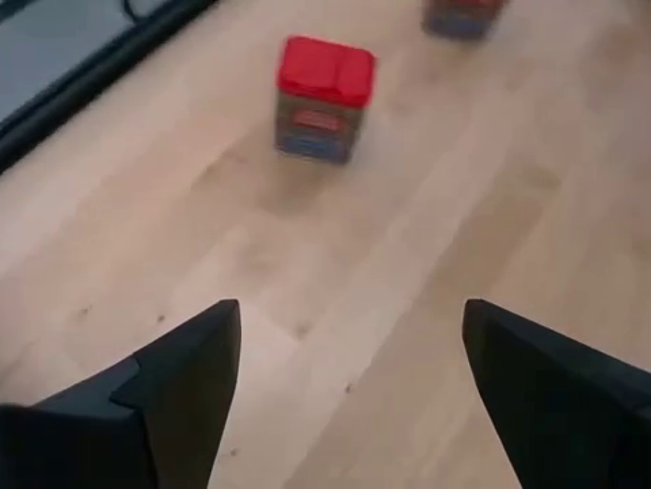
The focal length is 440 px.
### Need the closer of the spot at (214, 40) and the spot at (296, 275) to the camera. Use a full sentence.
The nearer to the camera, of the spot at (214, 40) and the spot at (296, 275), is the spot at (296, 275).

### Nearer to camera: the red-lidded spice box near (324, 99), or the spot at (134, 132)? Use a full sentence.
Of the red-lidded spice box near (324, 99) and the spot at (134, 132), the camera is closer to the red-lidded spice box near (324, 99).

### What is the distance between the camera and the spot at (552, 198), in centimetres? Use a full sentence.
The photo places the spot at (552, 198) at a depth of 38.0 centimetres.

### Give me the depth of the spot at (57, 375). Measure in centimetres. Use a full sentence.
The distance between the lens and the spot at (57, 375) is 27.6 centimetres.

